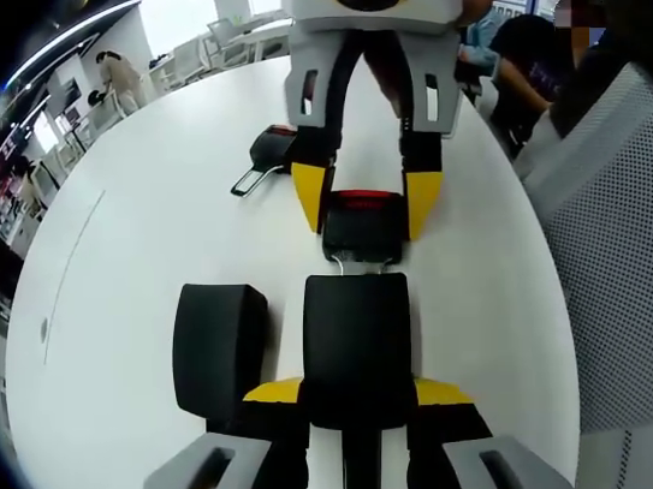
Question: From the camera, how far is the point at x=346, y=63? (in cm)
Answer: 12.5 cm

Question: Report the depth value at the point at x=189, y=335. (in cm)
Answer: 11.9 cm

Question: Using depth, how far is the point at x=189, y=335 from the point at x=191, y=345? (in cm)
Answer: 0.6 cm

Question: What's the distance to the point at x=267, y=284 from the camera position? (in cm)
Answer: 16.3 cm

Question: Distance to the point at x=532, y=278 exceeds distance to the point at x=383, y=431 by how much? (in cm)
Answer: 3.0 cm

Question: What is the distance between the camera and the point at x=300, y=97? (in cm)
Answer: 13.3 cm

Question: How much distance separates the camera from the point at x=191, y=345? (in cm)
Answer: 11.7 cm

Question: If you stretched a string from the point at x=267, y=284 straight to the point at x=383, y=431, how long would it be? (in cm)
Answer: 11.4 cm

